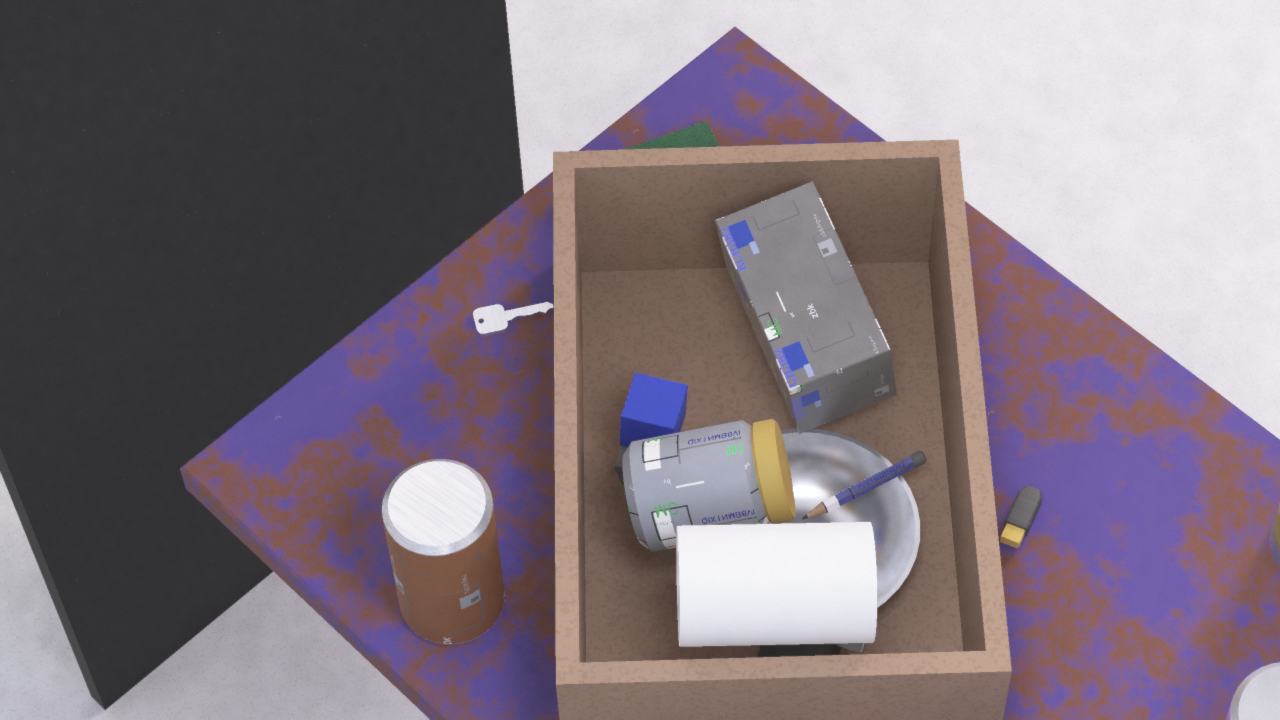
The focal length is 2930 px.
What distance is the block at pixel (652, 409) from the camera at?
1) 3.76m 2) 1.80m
2
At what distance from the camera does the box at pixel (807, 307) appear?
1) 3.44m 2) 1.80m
2
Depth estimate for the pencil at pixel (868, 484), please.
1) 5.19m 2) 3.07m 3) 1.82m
3
